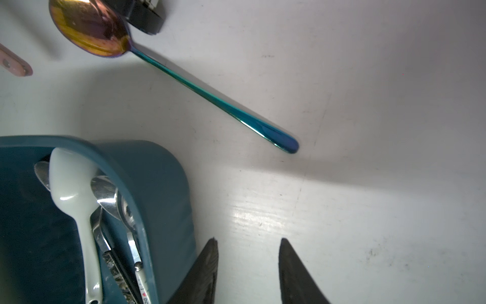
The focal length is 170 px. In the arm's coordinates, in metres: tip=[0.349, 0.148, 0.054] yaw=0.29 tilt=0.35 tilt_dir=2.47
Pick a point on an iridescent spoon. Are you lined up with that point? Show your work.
Iridescent spoon: at (86, 21)
Going straight down, the gripper lands at: (255, 206)
Gap right in the image ≈ -0.124 m
Gap up in the image ≈ 0.131 m
Image right, in the arm's axes = (cos(yaw), sin(yaw)) = (cos(0.29), sin(0.29)) = (0.958, 0.286)
Image up, in the arm's axes = (-sin(yaw), cos(yaw)) = (-0.286, 0.958)
Move = gap right × image right + gap up × image up = -0.124 × (0.958, 0.286) + 0.131 × (-0.286, 0.958) = (-0.156, 0.090) m
New position = tip + move = (0.349, 0.148) + (-0.156, 0.090) = (0.193, 0.238) m
Length of the move = √((-0.156)² + 0.090²) = 0.180 m
Lined up (within 0.02 m)? 0.180 ≥ 0.02, so no
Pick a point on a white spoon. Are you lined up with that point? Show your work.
White spoon: at (73, 170)
Going straight down, the gripper lands at: (255, 206)
Gap right in the image ≈ -0.153 m
Gap up in the image ≈ 0.026 m
Image right, in the arm's axes = (cos(yaw), sin(yaw)) = (cos(0.29), sin(0.29)) = (0.958, 0.286)
Image up, in the arm's axes = (-sin(yaw), cos(yaw)) = (-0.286, 0.958)
Move = gap right × image right + gap up × image up = -0.153 × (0.958, 0.286) + 0.026 × (-0.286, 0.958) = (-0.154, -0.019) m
New position = tip + move = (0.349, 0.148) + (-0.154, -0.019) = (0.195, 0.129) m
Length of the move = √((-0.154)² + (-0.019)²) = 0.155 m
Lined up (within 0.02 m)? 0.155 ≥ 0.02, so no
